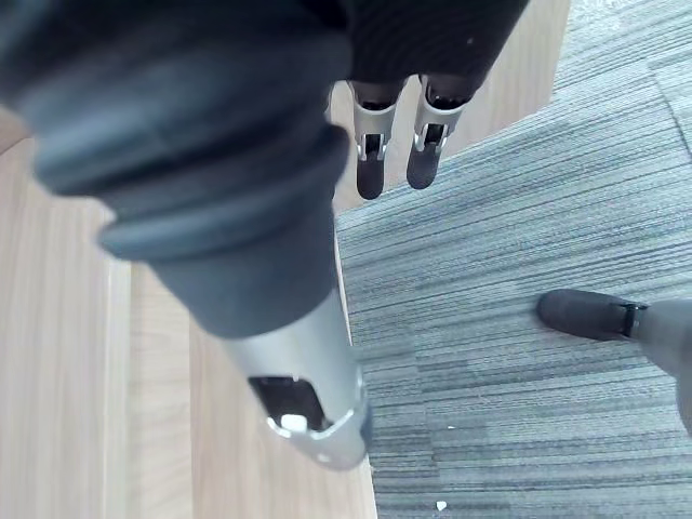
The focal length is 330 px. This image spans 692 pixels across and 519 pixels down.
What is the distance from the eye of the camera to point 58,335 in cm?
26.3

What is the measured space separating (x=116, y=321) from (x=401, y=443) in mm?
514

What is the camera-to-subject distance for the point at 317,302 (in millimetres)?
69

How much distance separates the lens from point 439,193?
63.8cm

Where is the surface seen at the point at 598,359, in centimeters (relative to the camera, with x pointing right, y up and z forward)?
(39.3, -13.1, 49.2)

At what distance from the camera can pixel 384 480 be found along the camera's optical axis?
587 mm

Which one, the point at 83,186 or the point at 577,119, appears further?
the point at 577,119

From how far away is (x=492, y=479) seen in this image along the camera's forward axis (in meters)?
0.52

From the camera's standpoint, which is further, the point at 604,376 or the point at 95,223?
the point at 604,376

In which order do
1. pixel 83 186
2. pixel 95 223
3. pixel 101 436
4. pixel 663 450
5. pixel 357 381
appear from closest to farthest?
pixel 83 186, pixel 357 381, pixel 101 436, pixel 95 223, pixel 663 450

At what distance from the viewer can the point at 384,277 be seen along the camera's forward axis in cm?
65.5

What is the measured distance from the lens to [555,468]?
490mm

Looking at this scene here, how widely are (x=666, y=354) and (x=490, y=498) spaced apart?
347 mm

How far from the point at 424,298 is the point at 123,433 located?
49.8cm

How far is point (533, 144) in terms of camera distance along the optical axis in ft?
1.91

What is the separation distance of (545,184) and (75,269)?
2.166ft

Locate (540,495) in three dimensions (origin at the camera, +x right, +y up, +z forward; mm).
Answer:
(306, -337, 492)

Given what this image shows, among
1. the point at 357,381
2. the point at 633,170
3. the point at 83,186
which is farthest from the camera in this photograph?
the point at 633,170

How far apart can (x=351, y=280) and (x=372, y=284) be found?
1.84 inches

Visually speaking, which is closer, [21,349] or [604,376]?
[21,349]

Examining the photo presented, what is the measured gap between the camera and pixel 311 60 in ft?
0.15

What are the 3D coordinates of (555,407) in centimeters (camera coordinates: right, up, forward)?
(33.5, -20.7, 50.3)

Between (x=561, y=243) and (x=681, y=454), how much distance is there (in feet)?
1.08
